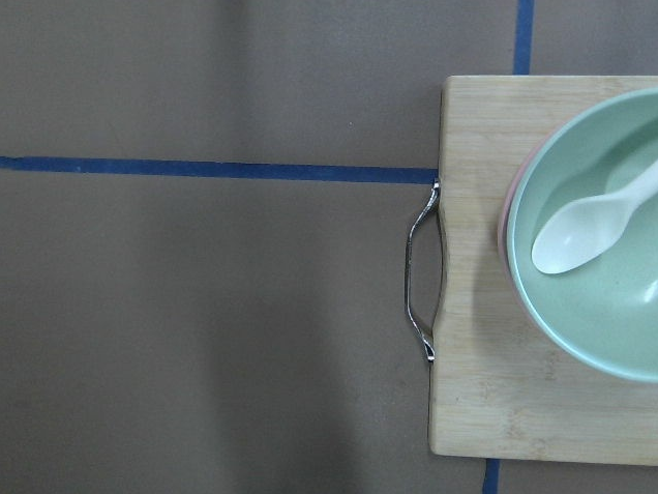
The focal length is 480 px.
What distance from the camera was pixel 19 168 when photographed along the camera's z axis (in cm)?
32.8

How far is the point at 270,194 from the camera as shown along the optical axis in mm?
317

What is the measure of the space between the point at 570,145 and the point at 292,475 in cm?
27.3

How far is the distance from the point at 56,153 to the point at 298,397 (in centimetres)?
23.4

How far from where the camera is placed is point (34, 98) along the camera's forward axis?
1.060 ft

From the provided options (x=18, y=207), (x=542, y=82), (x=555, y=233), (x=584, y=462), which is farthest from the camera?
(x=18, y=207)

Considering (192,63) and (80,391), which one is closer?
(192,63)

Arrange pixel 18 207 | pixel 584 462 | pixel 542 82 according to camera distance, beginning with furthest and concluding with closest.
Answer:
pixel 18 207 → pixel 584 462 → pixel 542 82

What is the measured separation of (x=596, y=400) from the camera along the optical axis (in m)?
0.300

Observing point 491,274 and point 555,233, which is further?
point 491,274

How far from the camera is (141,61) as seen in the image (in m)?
0.316

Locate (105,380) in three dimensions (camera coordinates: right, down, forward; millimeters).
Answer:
(-157, 94, 337)

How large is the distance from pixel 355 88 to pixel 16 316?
0.283 metres

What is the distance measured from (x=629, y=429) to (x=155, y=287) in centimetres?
32.2

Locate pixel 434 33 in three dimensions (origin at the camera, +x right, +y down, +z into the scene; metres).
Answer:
(0.066, -0.135, 0.301)

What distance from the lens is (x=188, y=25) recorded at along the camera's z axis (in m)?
0.311

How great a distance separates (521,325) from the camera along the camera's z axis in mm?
298

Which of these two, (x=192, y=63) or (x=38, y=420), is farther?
(x=38, y=420)

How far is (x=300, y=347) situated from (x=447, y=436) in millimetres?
111

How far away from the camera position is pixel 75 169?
0.325 meters

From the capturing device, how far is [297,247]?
1.046 feet

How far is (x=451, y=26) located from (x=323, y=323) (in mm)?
208

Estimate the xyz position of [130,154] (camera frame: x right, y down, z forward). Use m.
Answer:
(-0.133, -0.062, 0.321)
